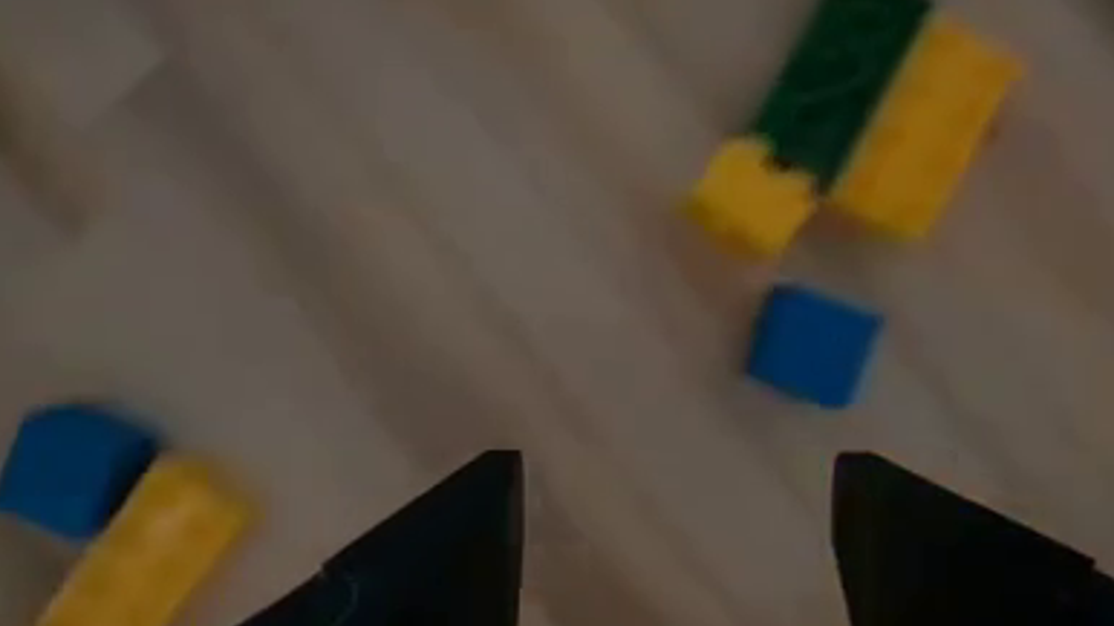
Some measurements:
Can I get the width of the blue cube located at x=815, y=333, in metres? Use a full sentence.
The real-world width of the blue cube located at x=815, y=333 is close to 0.032 m.

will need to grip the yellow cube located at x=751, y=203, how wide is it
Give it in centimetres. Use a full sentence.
A gripper closing on the yellow cube located at x=751, y=203 needs an opening of about 3.1 cm.

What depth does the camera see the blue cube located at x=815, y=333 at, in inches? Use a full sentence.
In camera coordinates, the blue cube located at x=815, y=333 has a depth of 10.7 in.

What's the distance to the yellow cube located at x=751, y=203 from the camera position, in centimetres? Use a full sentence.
From where the picture was taken, the yellow cube located at x=751, y=203 is about 26.9 cm away.

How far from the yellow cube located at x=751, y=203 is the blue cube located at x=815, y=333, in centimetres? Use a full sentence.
The distance from the blue cube located at x=815, y=333 to the yellow cube located at x=751, y=203 is 4.2 cm.

